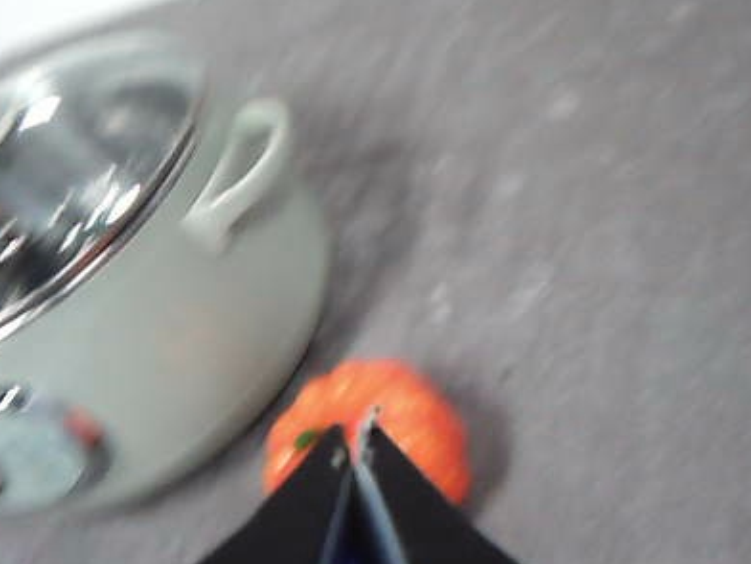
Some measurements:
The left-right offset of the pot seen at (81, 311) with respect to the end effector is eleven centimetres left.
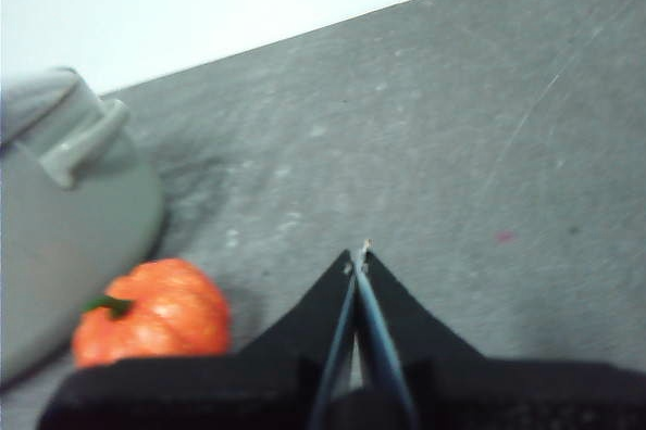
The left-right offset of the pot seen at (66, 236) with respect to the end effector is eighteen centimetres left.
